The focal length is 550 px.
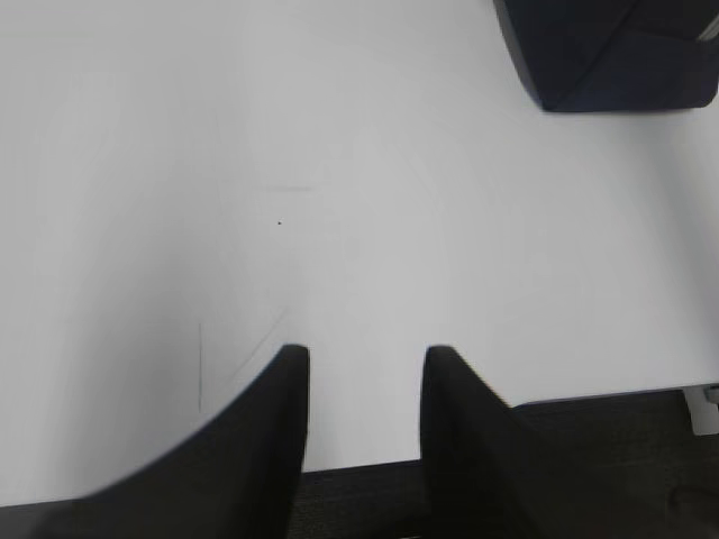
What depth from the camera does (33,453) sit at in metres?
0.324

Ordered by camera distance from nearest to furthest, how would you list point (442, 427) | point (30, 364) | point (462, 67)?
point (442, 427)
point (30, 364)
point (462, 67)

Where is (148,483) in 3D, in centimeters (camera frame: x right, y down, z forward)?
(-2.5, 2.7, 6.6)

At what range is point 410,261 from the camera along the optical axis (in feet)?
1.289

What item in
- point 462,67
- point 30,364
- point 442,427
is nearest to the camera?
point 442,427

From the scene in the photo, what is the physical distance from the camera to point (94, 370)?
346 millimetres

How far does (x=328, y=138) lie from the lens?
0.431 m

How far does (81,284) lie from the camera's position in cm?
36.7

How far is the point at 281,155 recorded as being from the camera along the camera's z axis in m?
0.421

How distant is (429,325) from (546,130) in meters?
0.197

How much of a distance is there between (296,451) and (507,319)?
0.300 m

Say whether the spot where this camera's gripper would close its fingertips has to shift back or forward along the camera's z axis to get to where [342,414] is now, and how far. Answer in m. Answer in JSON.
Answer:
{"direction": "forward", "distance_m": 0.225}

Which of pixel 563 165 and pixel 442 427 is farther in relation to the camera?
pixel 563 165

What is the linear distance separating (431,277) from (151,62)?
0.920 feet

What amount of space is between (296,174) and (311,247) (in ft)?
0.202

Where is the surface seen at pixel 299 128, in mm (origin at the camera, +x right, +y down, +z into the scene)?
(-47, -96, 433)

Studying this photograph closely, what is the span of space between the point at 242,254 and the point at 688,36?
34.9cm

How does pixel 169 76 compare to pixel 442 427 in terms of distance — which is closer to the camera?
pixel 442 427

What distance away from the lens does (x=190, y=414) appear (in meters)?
0.339

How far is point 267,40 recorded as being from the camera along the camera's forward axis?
465 mm

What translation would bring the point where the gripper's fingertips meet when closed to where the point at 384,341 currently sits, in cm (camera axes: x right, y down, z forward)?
(1.4, 2.8, 24.6)

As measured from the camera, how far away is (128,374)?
34.6 cm

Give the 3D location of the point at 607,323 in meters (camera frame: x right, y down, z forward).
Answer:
(0.171, 0.050, 0.384)

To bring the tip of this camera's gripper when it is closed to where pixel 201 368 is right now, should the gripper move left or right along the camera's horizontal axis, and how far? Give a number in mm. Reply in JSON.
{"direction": "left", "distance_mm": 102}

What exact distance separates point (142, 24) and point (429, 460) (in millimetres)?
458

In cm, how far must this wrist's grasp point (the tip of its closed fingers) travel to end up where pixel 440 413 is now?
2.4
